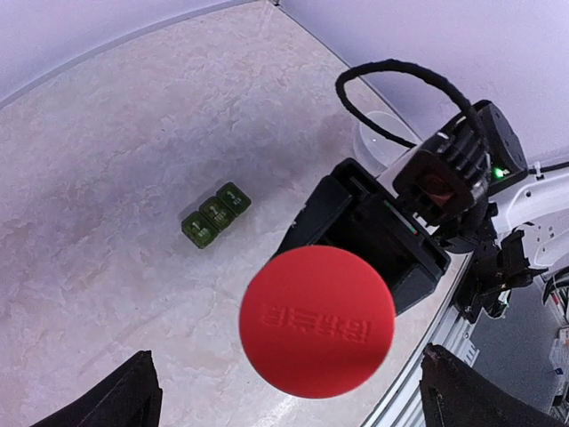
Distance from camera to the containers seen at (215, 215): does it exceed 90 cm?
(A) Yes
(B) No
(B)

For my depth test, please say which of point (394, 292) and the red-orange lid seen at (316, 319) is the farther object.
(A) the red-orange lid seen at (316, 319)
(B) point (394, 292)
(B)

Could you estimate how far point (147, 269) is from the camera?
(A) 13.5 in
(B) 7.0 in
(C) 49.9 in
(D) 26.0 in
(A)

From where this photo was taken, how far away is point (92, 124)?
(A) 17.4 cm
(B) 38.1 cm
(B)

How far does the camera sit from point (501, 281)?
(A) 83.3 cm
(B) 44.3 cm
(B)

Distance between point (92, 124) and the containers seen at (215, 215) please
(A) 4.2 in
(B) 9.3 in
(B)

